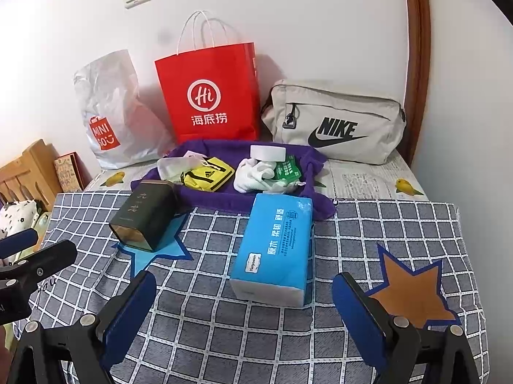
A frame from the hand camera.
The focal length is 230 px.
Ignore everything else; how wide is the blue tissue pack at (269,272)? 86 millimeters
